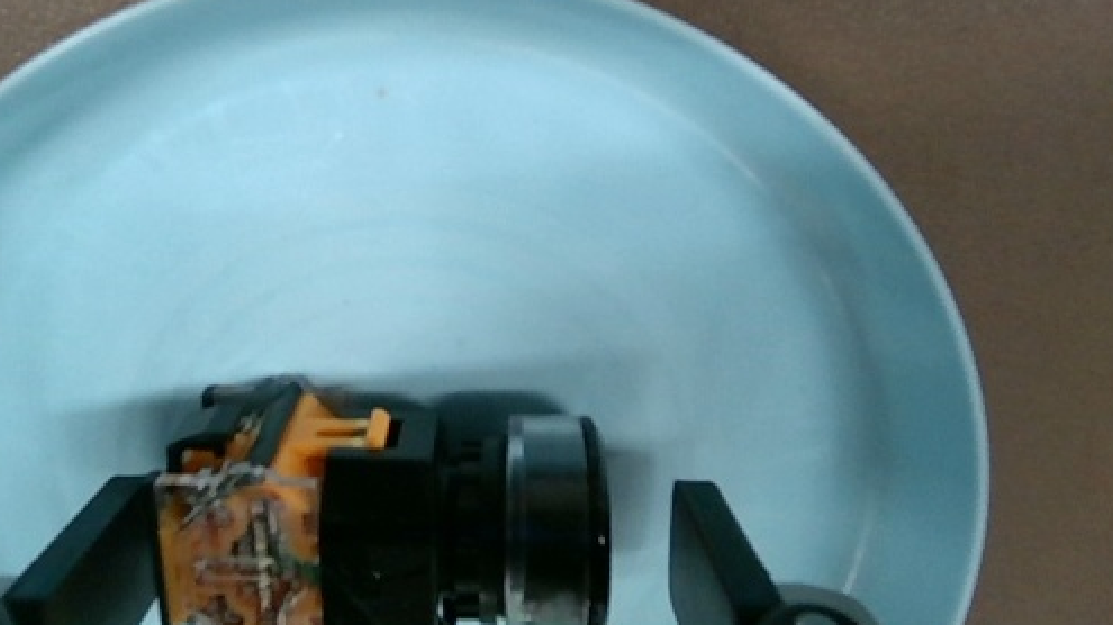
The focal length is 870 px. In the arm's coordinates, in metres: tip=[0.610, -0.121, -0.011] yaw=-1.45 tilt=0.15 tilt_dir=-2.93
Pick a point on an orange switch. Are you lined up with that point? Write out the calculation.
Orange switch: at (383, 538)
Going straight down, the gripper lands at: (413, 527)
Offset right in the picture ≈ -0.002 m
Offset up in the picture ≈ 0.022 m
Picture right, in the arm's axes = (cos(yaw), sin(yaw)) = (cos(-1.45), sin(-1.45)) = (0.121, -0.993)
Picture up, in the arm's axes = (-sin(yaw), cos(yaw)) = (0.993, 0.121)
Move = offset right * picture right + offset up * picture up = -0.002 * (0.121, -0.993) + 0.022 * (0.993, 0.121) = (0.022, 0.005) m
New position = tip + move = (0.610, -0.121) + (0.022, 0.005) = (0.632, -0.116) m
Length of the move = sqrt(0.022^2 + 0.005^2) = 0.023 m
Lined up (within 0.02 m)? 0.023 >= 0.02, so no
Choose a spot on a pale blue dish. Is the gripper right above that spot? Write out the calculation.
Pale blue dish: at (414, 100)
Going straight down, the gripper lands at: (413, 527)
Offset right in the picture ≈ 0.004 m
Offset up in the picture ≈ 0.082 m
Picture right, in the arm's axes = (cos(yaw), sin(yaw)) = (cos(-1.45), sin(-1.45)) = (0.121, -0.993)
Picture up, in the arm's axes = (-sin(yaw), cos(yaw)) = (0.993, 0.121)
Move = offset right * picture right + offset up * picture up = 0.004 * (0.121, -0.993) + 0.082 * (0.993, 0.121) = (0.082, 0.006) m
New position = tip + move = (0.610, -0.121) + (0.082, 0.006) = (0.692, -0.115) m
Length of the move = sqrt(0.082^2 + 0.006^2) = 0.082 m
Lined up (within 0.02 m)? 0.082 >= 0.02, so no
